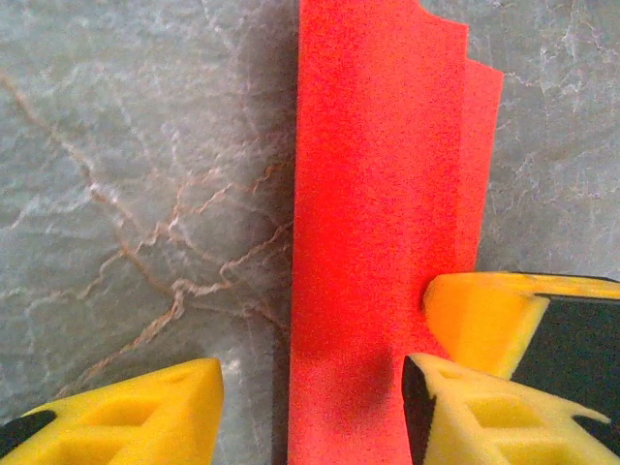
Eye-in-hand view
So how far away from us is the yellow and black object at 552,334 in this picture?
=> 10.3 cm.
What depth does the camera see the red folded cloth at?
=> 11.3 cm.
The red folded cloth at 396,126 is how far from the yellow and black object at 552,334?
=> 7.3 cm.
